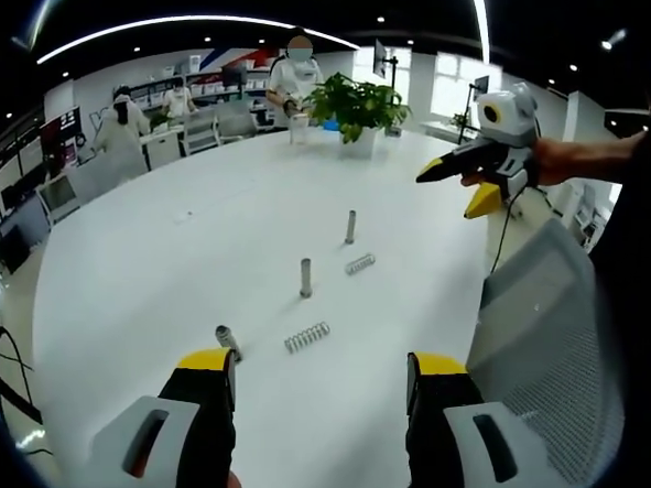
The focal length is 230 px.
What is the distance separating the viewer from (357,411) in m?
0.182

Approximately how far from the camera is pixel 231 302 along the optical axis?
28.6 centimetres

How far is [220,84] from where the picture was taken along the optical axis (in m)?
4.334

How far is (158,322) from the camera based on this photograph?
243 millimetres

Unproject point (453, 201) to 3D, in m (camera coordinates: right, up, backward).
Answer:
(0.364, 0.123, -0.587)

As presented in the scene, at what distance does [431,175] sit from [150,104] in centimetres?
591.0

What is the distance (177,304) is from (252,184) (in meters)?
0.415

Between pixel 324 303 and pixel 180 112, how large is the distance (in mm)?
4586

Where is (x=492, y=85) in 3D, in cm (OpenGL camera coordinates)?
(359.3, 343.1, -314.0)

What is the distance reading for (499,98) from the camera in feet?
0.571

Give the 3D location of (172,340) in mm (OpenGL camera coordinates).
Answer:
(-190, -119, -226)

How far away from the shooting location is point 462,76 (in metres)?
3.633

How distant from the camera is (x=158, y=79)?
10.453ft

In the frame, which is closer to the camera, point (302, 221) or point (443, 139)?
point (302, 221)

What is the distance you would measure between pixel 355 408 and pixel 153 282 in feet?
1.121

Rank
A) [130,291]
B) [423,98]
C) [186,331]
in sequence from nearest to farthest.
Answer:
[186,331]
[130,291]
[423,98]

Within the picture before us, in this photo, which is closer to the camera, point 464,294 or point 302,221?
point 464,294

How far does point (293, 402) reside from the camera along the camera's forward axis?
0.189 m

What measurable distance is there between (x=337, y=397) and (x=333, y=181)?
551mm

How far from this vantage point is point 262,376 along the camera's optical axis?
8.23 inches

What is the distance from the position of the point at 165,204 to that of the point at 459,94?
5926mm

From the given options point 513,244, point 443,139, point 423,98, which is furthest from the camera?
point 423,98

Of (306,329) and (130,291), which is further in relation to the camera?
(130,291)
